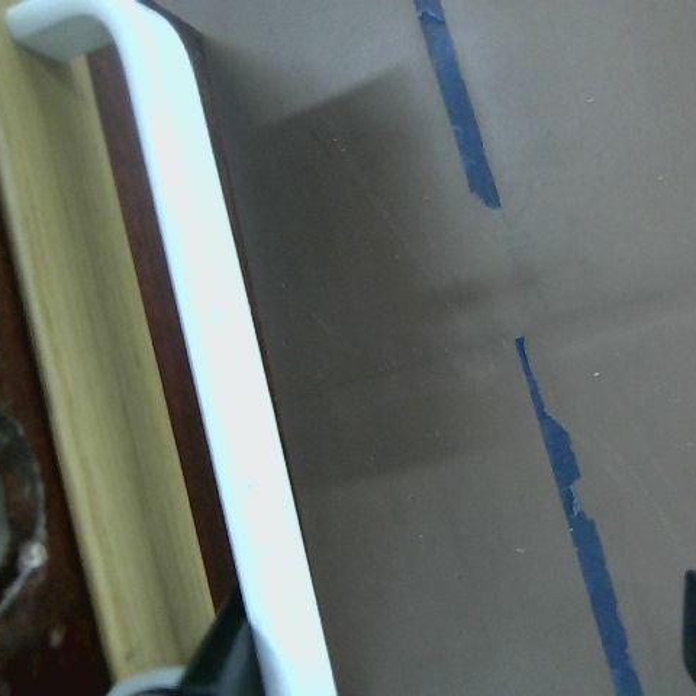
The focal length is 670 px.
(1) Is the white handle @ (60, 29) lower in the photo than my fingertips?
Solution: no
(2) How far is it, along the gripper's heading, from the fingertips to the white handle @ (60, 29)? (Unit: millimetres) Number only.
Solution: 6
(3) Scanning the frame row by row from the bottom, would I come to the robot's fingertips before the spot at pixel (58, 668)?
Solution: no
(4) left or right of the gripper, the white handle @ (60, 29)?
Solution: left
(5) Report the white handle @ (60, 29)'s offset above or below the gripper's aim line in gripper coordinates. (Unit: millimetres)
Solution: up by 130
